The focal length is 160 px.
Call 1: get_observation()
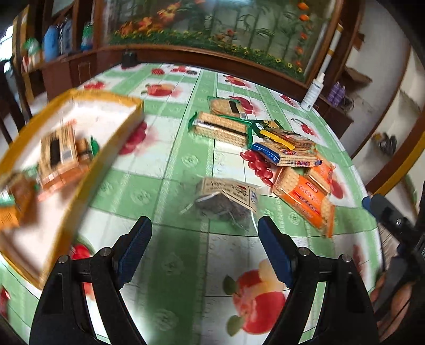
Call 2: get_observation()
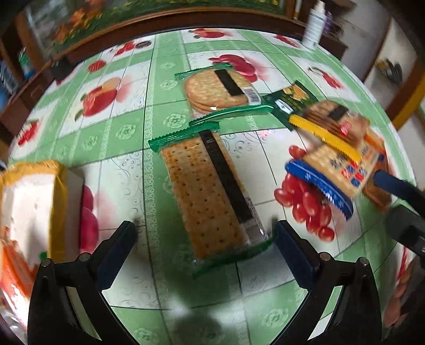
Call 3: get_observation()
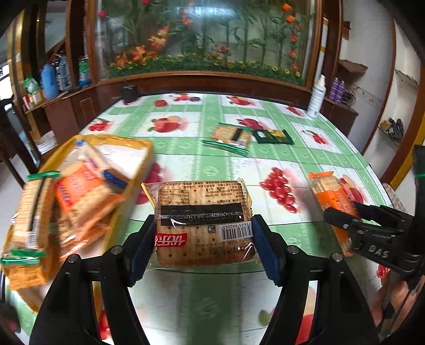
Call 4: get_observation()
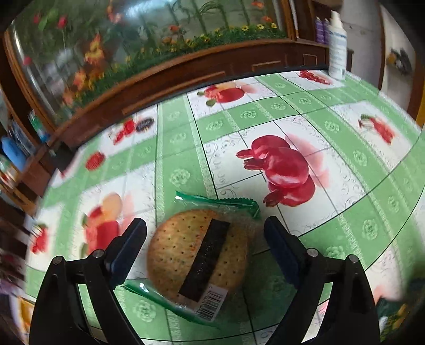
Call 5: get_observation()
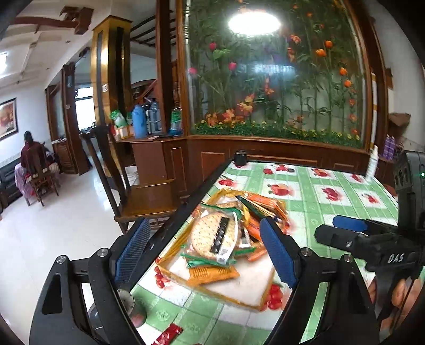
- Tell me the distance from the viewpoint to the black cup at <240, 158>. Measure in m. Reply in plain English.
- About 0.708 m.
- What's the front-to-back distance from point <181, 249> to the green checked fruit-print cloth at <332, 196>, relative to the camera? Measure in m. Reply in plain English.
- By about 0.140 m.
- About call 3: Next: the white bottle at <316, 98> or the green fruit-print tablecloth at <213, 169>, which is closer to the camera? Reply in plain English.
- The closer one is the green fruit-print tablecloth.
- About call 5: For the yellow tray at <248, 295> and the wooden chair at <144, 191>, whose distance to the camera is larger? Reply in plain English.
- I think the wooden chair.
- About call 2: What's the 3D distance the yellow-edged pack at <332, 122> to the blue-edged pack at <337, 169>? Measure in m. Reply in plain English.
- Just about 0.051 m.
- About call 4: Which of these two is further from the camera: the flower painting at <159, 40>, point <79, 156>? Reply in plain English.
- My answer is the flower painting at <159, 40>.
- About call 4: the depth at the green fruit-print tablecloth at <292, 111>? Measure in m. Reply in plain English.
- Maybe 0.188 m.
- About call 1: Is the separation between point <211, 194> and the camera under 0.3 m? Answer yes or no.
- yes
